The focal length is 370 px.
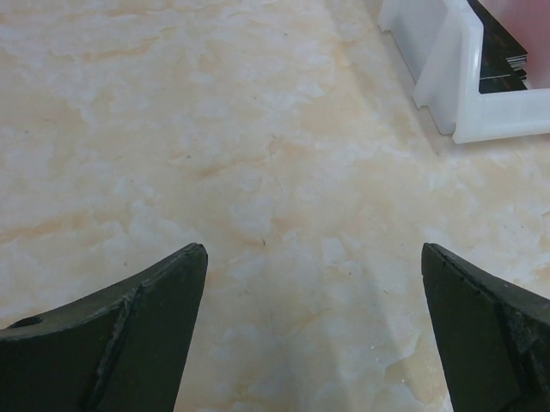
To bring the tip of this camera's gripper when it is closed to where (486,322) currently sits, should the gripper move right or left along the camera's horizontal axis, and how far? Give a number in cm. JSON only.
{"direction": "right", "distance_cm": 3.7}

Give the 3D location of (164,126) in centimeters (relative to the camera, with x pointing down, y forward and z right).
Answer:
(-5.4, 25.9, -7.4)

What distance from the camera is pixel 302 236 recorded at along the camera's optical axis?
0.219m

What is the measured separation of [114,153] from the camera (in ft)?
0.812

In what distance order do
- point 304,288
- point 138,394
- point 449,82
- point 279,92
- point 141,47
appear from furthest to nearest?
point 141,47 → point 279,92 → point 449,82 → point 304,288 → point 138,394

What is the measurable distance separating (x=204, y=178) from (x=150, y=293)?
142mm

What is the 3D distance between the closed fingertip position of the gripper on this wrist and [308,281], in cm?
6.1

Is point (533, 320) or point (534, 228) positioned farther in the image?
point (534, 228)

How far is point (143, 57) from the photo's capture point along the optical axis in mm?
293

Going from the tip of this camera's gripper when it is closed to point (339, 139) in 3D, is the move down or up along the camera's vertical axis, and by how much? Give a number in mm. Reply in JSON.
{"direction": "up", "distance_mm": 66}

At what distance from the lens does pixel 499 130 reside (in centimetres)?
22.3

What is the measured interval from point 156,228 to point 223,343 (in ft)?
0.251

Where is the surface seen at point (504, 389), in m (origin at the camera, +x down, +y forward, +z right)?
(0.041, 0.078, 0.052)

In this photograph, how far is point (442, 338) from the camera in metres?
0.121

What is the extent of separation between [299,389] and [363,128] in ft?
0.571

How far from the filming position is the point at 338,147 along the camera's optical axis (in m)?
0.252

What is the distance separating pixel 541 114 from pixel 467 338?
0.649ft

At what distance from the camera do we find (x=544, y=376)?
6.4 cm

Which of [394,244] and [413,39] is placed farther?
[413,39]

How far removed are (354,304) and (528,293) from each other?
0.111 m

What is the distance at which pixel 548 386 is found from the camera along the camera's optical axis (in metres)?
0.063

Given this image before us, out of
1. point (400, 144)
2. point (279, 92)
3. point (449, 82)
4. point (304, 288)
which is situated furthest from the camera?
point (279, 92)

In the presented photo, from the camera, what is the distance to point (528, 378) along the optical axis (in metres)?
0.069

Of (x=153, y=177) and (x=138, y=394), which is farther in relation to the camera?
(x=153, y=177)

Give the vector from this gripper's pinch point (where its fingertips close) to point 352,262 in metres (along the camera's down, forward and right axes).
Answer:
(0.013, 0.062, 0.029)

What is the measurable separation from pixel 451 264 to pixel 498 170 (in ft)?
0.549

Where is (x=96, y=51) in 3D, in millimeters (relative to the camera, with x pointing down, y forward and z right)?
(-118, 295, -135)
